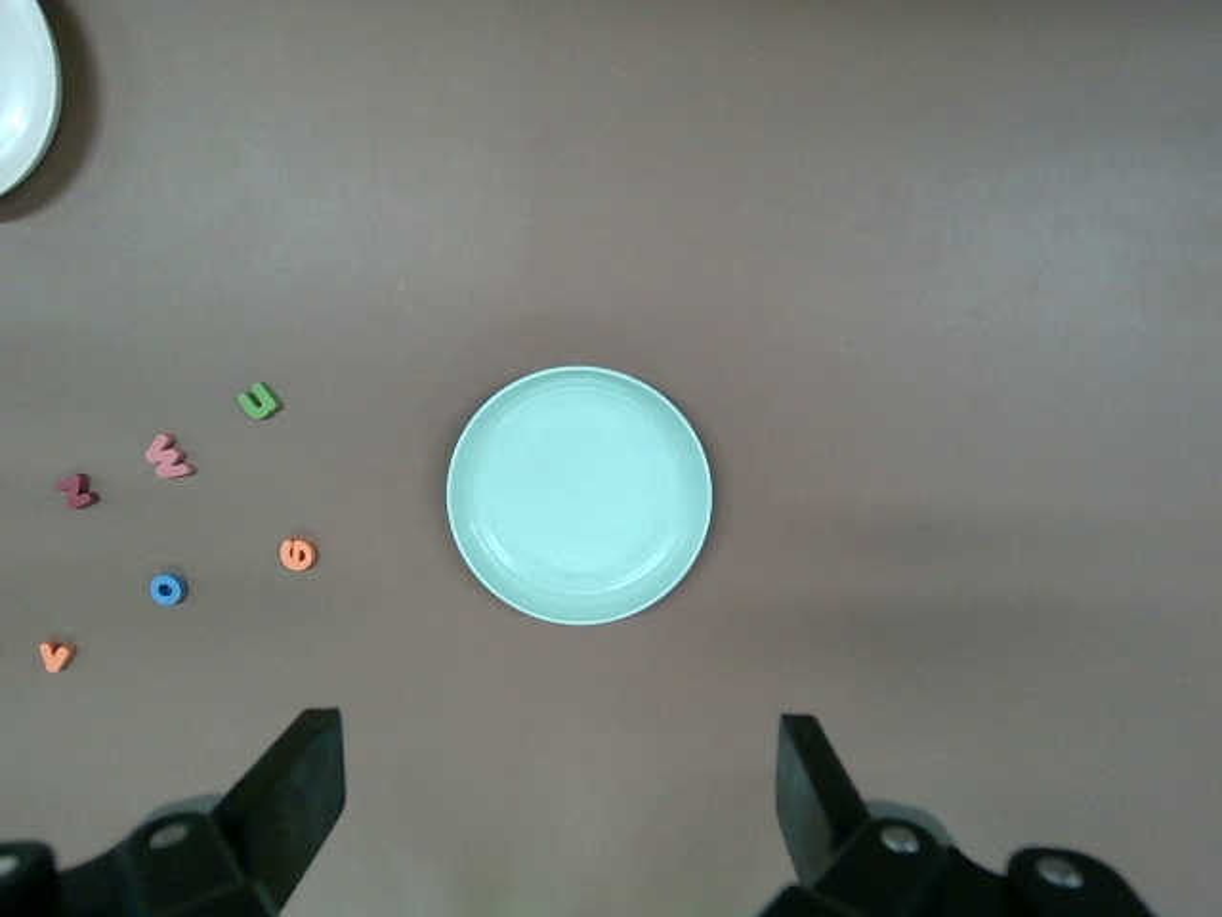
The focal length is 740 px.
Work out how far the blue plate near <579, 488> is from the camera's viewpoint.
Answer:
22.6 in
